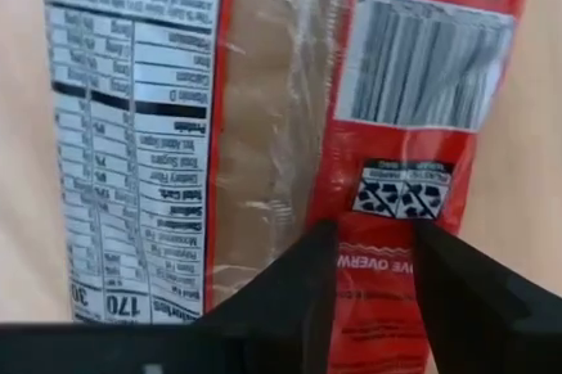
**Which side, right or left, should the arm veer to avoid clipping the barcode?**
left

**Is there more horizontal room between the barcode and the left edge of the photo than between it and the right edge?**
yes

